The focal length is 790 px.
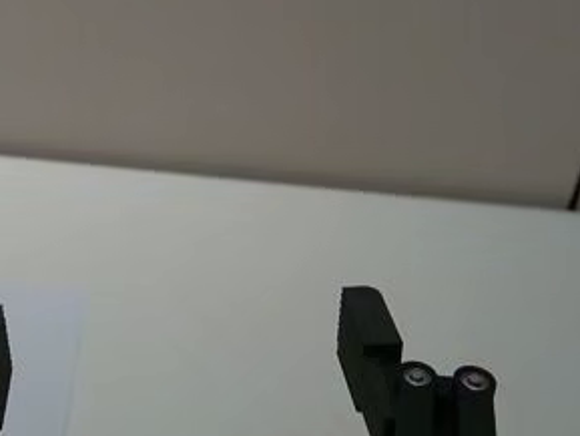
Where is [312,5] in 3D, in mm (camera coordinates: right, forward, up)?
(13, 443, 120)

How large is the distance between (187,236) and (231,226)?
0.087ft

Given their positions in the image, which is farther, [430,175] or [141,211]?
[430,175]

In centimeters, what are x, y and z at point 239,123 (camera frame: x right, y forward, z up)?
(-3.1, 47.7, 5.7)

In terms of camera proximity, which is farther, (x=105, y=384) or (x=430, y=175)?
(x=430, y=175)

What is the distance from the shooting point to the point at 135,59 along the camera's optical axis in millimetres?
450

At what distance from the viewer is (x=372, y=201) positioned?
0.469 m

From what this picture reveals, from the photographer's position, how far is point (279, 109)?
0.475 metres

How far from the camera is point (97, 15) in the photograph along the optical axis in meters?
0.434

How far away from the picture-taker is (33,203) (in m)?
0.418

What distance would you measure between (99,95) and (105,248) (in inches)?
4.19

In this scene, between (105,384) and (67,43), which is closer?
(105,384)

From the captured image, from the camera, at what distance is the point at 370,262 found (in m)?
0.430

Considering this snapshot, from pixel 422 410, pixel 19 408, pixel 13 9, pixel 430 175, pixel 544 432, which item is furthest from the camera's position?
pixel 430 175

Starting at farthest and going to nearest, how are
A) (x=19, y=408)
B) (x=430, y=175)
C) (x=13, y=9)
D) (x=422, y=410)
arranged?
(x=430, y=175)
(x=13, y=9)
(x=19, y=408)
(x=422, y=410)

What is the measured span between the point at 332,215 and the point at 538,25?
0.159 metres

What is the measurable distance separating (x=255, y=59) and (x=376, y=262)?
133 millimetres

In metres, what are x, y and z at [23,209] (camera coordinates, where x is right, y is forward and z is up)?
(-0.144, 0.414, 0.003)

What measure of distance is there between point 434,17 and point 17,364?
291mm

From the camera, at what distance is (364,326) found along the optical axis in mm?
179

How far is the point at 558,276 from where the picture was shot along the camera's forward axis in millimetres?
448

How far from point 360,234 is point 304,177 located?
7.1 centimetres

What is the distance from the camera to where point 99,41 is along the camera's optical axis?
0.442m
